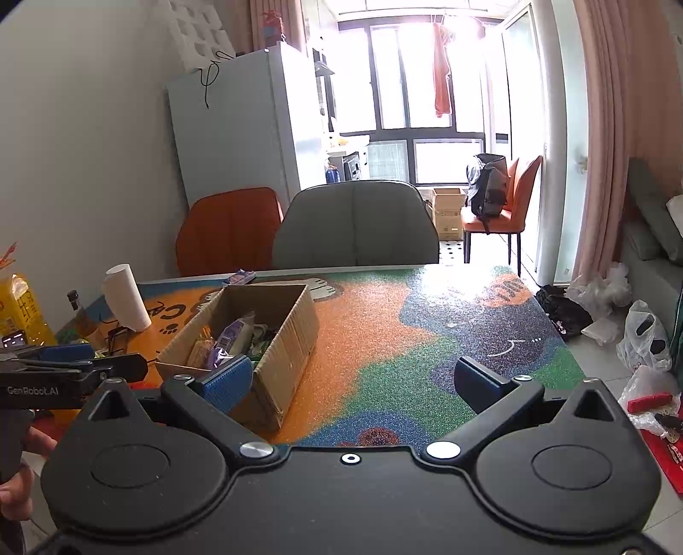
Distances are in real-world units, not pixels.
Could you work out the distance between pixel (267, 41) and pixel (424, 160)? 2398 millimeters
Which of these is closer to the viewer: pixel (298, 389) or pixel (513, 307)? pixel (298, 389)
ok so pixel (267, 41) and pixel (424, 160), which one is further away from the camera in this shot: pixel (424, 160)
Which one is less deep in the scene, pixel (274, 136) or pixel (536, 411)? pixel (536, 411)
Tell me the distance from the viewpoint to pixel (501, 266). 689 millimeters
